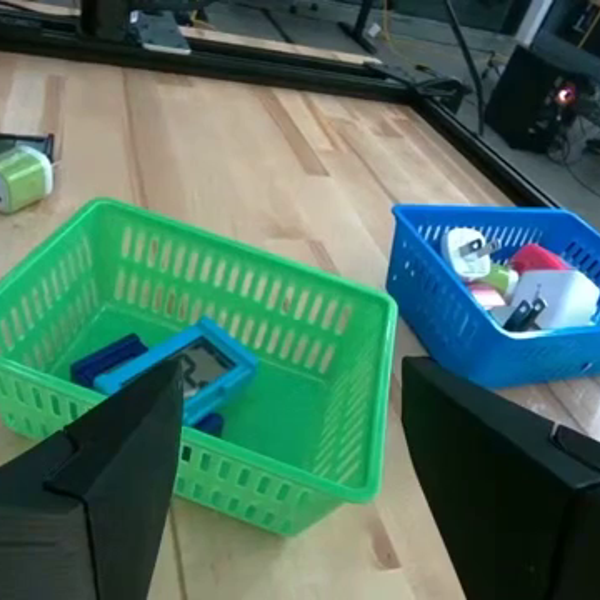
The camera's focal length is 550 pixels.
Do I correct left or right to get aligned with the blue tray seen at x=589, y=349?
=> right
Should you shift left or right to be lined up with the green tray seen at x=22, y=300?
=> left
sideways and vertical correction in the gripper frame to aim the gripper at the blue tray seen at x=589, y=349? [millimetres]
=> right: 172 / down: 76
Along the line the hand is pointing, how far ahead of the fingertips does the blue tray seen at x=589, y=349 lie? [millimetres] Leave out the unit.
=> 170
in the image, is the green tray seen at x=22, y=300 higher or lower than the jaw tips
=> Higher.
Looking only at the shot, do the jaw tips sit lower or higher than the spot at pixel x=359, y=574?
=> Higher.
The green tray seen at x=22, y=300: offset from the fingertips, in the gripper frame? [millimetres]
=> left: 105 / down: 25 / forward: 111
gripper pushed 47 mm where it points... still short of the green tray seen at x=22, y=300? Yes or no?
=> Yes.
